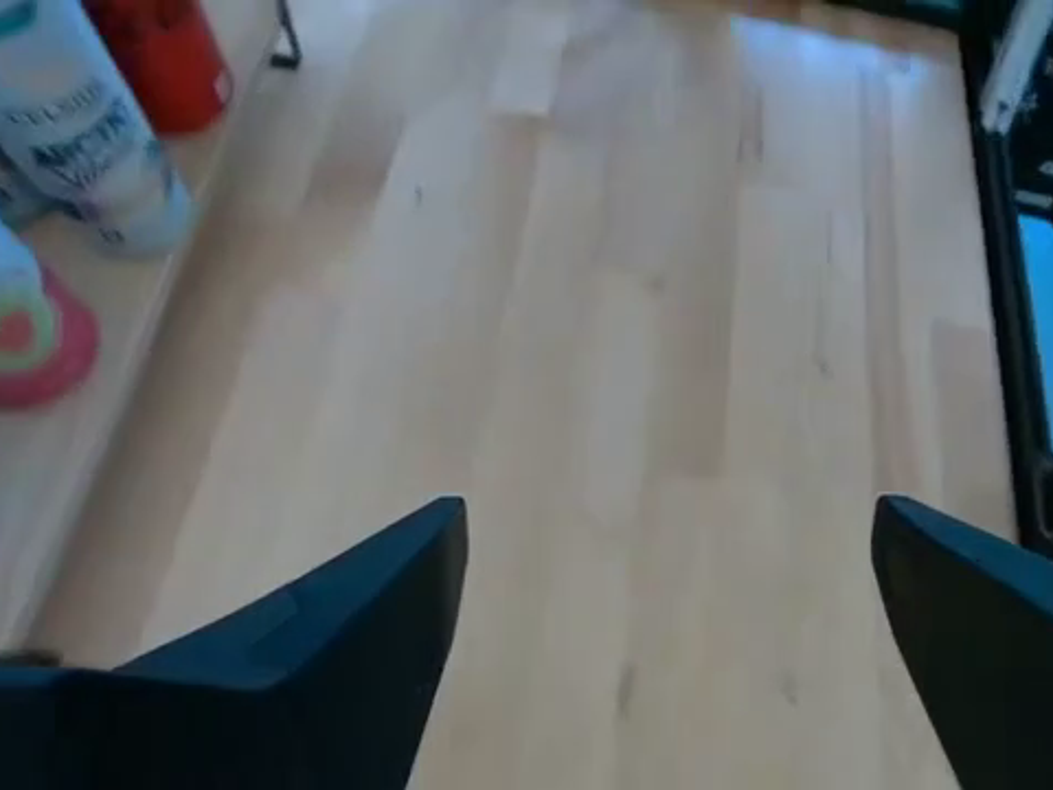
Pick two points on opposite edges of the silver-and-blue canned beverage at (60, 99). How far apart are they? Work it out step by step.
Physical size ≈ 5.7 cm
Edge pixels: (5, 149), (108, 57)
Size in pixels = √((108 - 5)² + (149 - 57)²) = 138 px
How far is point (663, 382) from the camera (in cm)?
43.4
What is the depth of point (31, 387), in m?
0.314
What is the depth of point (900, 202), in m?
0.520
